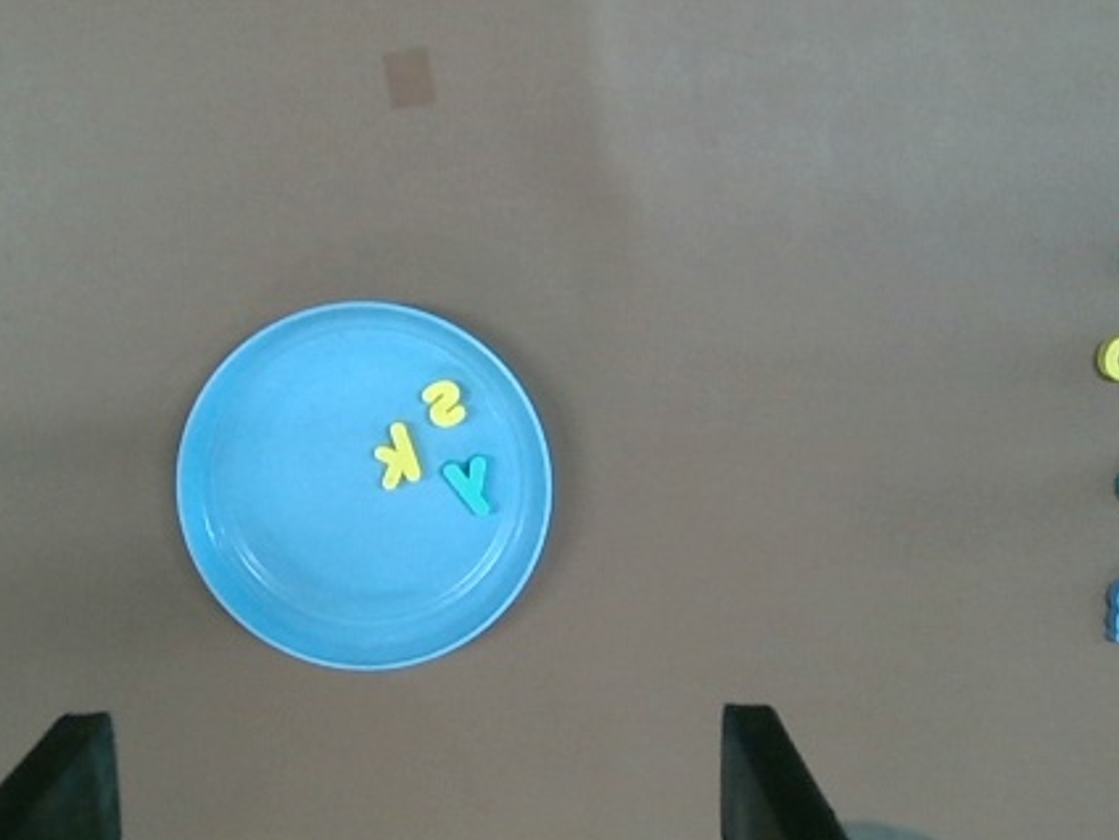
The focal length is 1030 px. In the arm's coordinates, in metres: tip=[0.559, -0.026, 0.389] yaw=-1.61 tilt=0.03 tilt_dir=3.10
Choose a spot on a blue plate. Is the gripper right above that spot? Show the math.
Blue plate: at (365, 548)
Where the gripper would land: (470, 375)
Error right in the picture ≈ -0.059 m
Error up in the picture ≈ -0.095 m
Picture right, in the arm's axes = (cos(yaw), sin(yaw)) = (cos(-1.61), sin(-1.61)) = (-0.039, -0.999)
Picture up, in the arm's axes = (-sin(yaw), cos(yaw)) = (0.999, -0.039)
Move = error right × picture right + error up × picture up = -0.059 × (-0.039, -0.999) + (-0.095) × (0.999, -0.039) = (-0.093, 0.063) m
Goal = tip + move = (0.559, -0.026) + (-0.093, 0.063) = (0.466, 0.037) m
Length of the move = √((-0.093)² + 0.063²) = 0.112 m
Lined up (within 0.02 m)? 0.112 ≥ 0.02, so no
